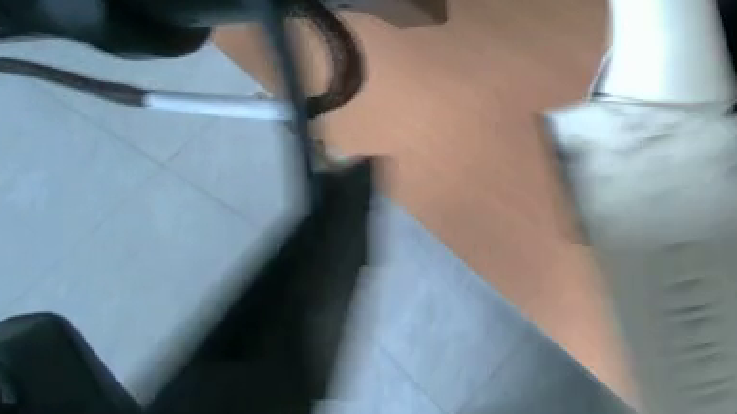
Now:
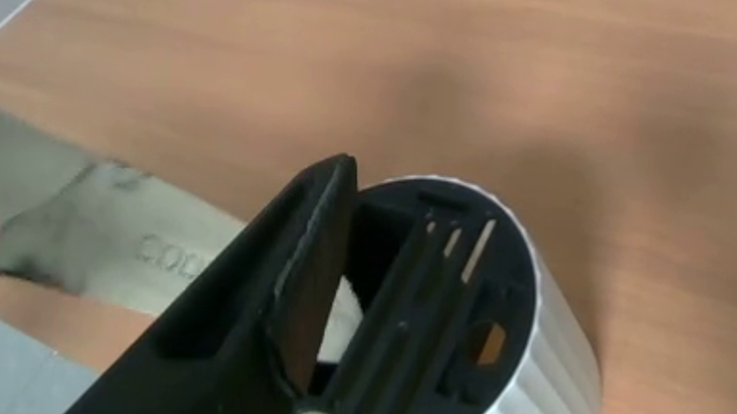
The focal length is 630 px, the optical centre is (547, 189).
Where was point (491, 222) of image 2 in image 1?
out of view
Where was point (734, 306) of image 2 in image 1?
out of view
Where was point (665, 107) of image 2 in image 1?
out of view
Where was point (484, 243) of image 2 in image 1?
out of view
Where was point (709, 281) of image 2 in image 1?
out of view
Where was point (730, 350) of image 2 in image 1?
out of view
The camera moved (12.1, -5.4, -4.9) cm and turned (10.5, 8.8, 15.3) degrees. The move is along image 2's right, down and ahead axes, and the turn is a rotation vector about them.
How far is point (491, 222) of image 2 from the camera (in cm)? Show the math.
Match in image 1: out of view, so can't triangulate
Depth ≈ 31.4 cm
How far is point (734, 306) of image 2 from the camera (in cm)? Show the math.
Match in image 1: out of view, so can't triangulate
Depth ≈ 47.2 cm
